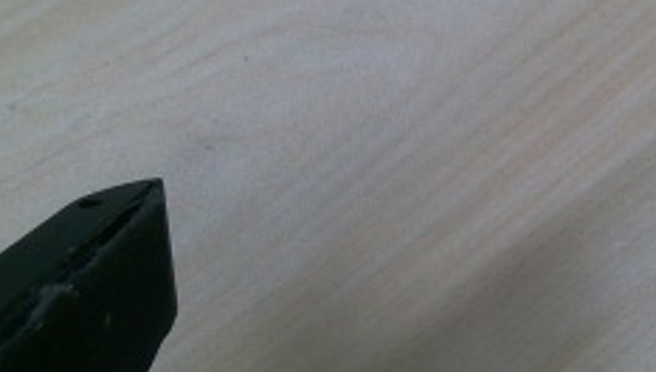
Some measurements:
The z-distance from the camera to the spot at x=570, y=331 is 12 centimeters.
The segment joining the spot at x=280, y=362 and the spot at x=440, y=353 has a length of 3 centimeters.
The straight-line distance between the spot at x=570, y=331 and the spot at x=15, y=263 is 10 centimeters.
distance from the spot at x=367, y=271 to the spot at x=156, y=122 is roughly 6 centimeters
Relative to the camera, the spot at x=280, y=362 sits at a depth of 13 centimeters.
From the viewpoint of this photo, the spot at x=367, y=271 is 13 centimeters away.
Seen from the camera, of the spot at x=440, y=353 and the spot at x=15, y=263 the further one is the spot at x=440, y=353.
